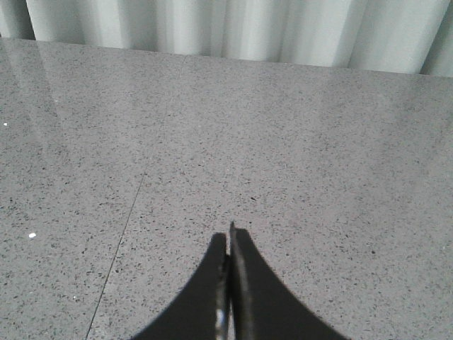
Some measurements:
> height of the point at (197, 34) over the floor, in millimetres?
36 mm.
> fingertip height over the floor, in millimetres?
169 mm.
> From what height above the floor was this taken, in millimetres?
268 mm.
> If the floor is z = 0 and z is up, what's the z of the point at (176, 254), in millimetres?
0 mm.
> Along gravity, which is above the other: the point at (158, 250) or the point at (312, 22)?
The point at (312, 22).
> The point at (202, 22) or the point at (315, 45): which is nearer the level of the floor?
The point at (315, 45).
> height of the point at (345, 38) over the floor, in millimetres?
52 mm.
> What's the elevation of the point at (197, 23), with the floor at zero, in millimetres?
55 mm.
